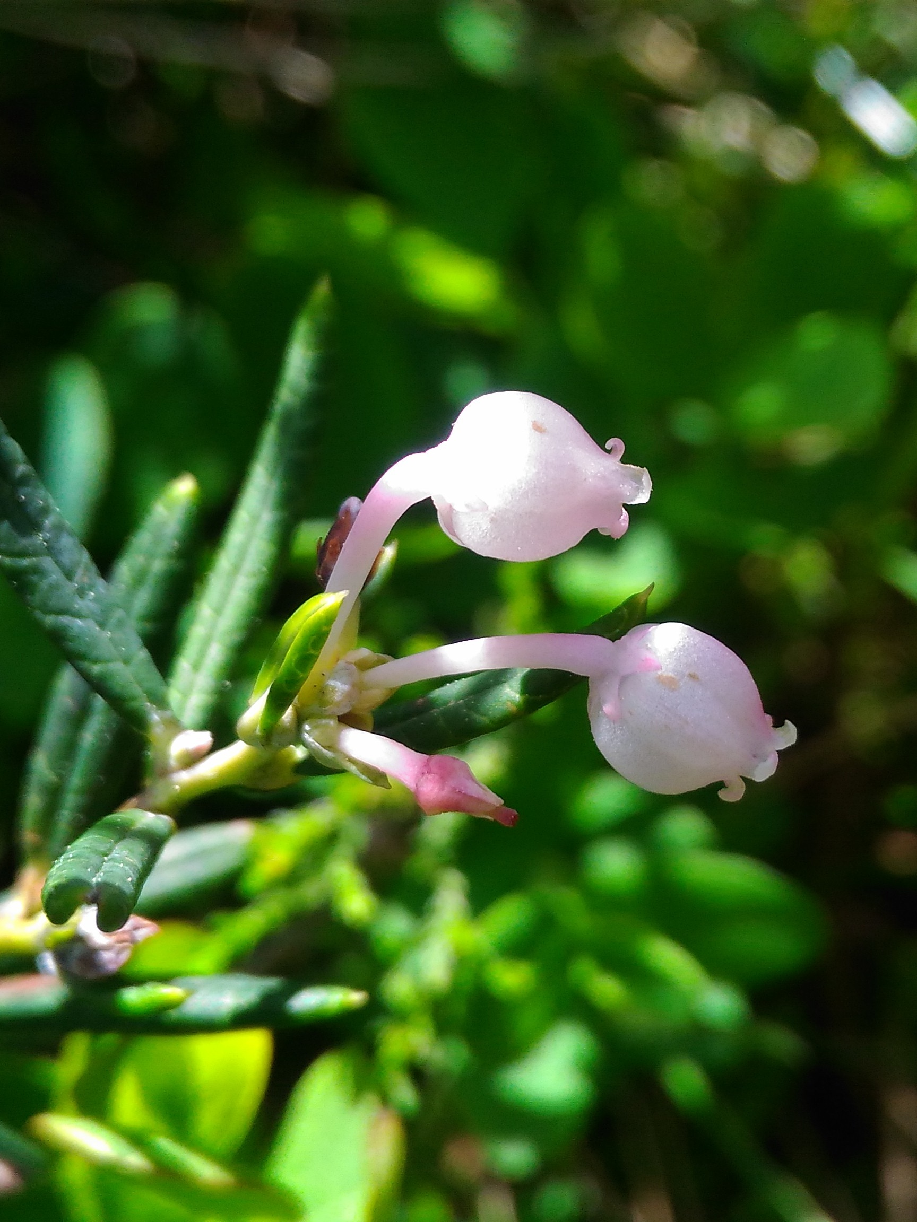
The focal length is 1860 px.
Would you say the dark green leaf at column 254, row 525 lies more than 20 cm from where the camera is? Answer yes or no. no
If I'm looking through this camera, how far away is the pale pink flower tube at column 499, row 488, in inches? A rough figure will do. Around 2 in.
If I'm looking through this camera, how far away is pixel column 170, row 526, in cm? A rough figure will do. Looks like 7 cm.
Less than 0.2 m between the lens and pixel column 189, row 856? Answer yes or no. yes
